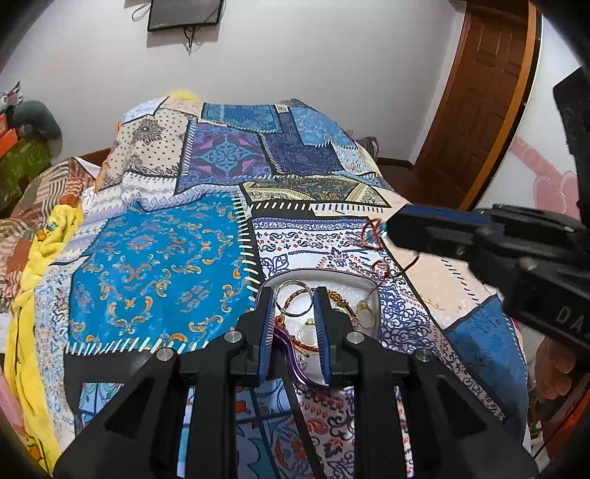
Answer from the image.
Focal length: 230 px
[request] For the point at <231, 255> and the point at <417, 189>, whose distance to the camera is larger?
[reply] the point at <417, 189>
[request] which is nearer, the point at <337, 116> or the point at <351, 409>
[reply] the point at <351, 409>
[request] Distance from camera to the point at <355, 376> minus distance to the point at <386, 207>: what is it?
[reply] -30.5cm
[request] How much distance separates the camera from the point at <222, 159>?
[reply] 46.9cm
